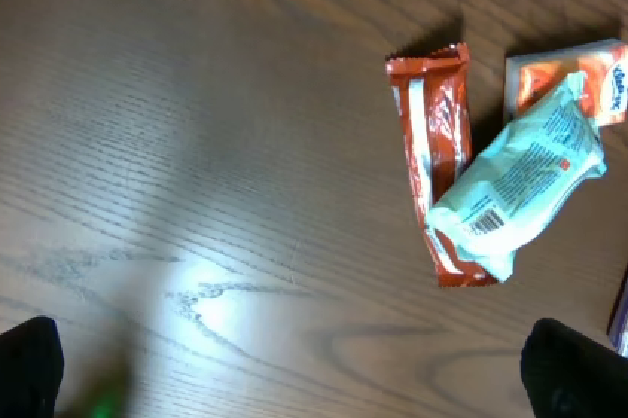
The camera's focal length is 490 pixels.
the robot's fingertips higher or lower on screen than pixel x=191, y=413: Higher.
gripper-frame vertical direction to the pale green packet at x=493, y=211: Down.
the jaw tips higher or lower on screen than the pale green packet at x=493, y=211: Lower.
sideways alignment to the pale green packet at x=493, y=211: Right: 0.122 m.
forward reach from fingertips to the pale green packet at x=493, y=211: 0.181 m.
